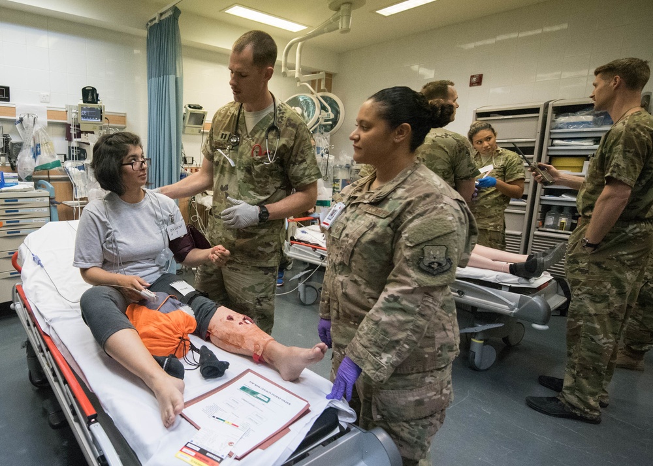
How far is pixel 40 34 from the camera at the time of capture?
3.99 metres

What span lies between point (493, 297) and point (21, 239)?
358cm

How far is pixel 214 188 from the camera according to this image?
76.3 inches

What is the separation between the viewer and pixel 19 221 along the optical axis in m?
3.17

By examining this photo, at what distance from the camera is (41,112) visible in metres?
4.00

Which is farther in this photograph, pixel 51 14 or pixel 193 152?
pixel 193 152

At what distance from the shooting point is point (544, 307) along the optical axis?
2449 millimetres

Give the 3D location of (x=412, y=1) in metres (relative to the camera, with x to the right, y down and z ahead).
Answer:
(0.92, -2.47, 4.28)

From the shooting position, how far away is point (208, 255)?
181cm

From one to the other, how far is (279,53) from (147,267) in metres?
4.57

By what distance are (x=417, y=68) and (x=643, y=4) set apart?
243 centimetres

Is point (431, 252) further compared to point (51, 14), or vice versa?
point (51, 14)

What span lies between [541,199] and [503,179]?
3.13 feet

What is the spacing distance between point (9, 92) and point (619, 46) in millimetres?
5903

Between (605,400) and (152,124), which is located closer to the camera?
(605,400)

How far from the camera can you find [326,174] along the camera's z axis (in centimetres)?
549

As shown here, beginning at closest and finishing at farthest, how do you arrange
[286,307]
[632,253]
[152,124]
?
[632,253], [286,307], [152,124]

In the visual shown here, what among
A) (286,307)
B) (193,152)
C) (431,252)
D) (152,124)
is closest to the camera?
(431,252)

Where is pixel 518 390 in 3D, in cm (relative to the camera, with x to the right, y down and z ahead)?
(121, 99, 252)

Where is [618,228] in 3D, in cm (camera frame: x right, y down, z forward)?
(151, -2, 206)

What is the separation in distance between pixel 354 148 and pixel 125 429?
107 cm

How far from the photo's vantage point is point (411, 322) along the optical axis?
1.05 metres

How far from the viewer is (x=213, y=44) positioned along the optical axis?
16.6 ft
